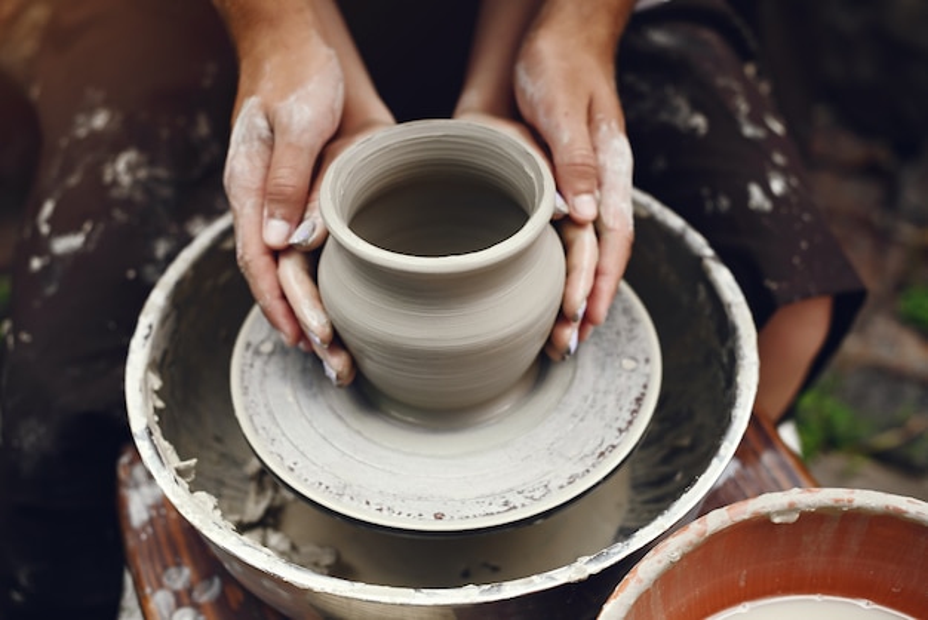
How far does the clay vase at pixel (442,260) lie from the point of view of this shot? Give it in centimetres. 83.3
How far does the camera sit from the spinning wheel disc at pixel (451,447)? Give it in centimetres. 92.7
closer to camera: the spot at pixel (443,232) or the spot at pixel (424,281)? spot at pixel (424,281)
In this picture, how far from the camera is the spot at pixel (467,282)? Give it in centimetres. 84.6
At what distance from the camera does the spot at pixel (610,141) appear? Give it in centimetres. 96.6
